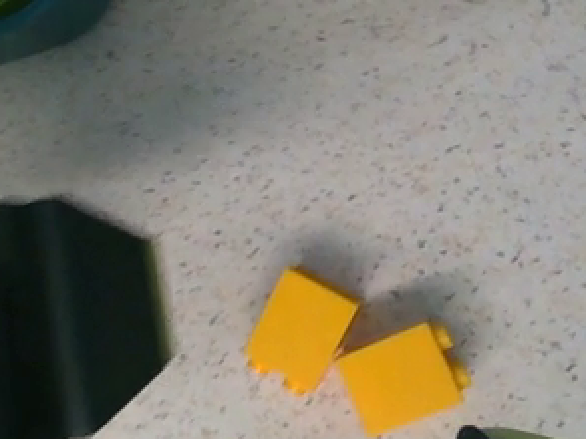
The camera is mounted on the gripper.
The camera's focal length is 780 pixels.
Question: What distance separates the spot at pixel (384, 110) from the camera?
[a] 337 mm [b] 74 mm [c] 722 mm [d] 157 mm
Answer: a

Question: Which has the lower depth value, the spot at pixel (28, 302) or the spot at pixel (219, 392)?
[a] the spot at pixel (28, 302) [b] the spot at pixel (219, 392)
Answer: a

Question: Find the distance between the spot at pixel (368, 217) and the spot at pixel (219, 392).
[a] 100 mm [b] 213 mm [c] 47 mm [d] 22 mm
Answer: a

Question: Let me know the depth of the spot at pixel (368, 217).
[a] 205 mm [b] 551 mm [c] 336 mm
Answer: c

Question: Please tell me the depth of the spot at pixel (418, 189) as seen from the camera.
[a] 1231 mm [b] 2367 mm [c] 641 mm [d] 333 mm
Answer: d

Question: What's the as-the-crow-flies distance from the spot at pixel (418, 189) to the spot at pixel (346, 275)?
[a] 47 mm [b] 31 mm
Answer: a

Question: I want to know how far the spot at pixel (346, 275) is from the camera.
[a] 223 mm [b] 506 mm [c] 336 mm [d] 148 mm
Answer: c

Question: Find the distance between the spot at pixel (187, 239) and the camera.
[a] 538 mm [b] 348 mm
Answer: b

